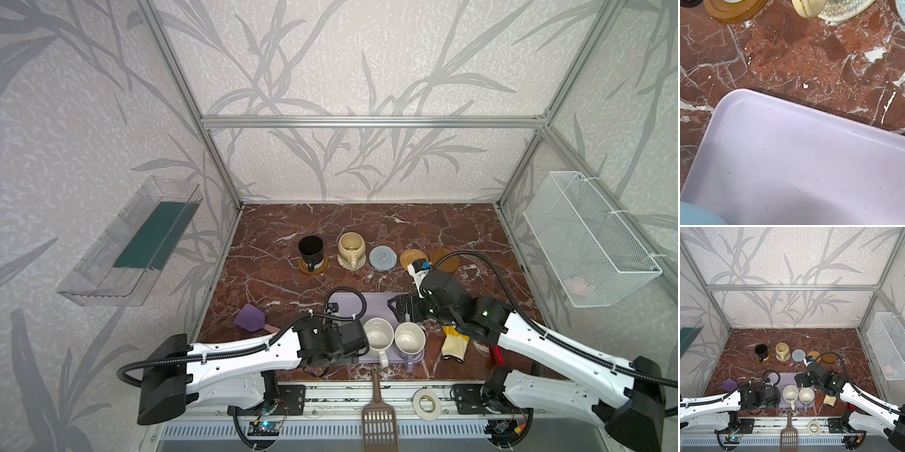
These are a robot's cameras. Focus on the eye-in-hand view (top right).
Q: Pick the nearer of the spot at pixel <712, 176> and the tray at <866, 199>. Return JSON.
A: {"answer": "tray at <866, 199>"}
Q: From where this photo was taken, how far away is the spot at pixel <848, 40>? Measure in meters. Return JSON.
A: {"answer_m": 0.314}
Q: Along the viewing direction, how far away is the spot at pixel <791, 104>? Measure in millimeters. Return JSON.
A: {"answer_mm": 304}
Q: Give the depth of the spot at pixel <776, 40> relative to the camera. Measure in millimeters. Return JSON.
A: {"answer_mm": 359}
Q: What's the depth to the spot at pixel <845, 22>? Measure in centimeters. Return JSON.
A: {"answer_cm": 32.2}
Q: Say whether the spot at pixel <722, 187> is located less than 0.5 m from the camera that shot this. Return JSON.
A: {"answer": true}
